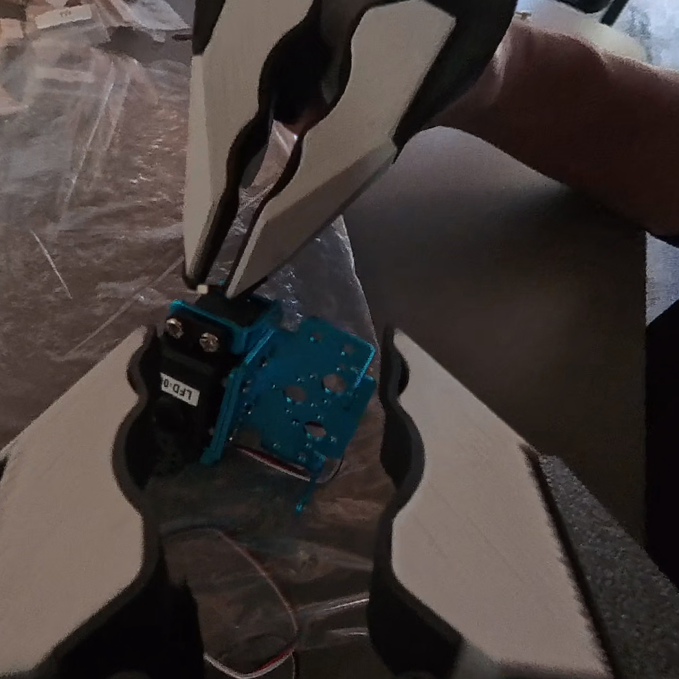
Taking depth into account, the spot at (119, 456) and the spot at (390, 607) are 4.8 centimeters apart.
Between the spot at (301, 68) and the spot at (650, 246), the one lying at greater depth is the spot at (650, 246).
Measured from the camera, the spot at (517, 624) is 6.6 centimeters away.
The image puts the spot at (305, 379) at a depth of 17.2 centimeters.
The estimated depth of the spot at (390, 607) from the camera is 7.2 centimeters.
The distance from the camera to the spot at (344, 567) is 18.2 centimeters.
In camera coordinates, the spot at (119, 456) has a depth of 8.6 centimeters.
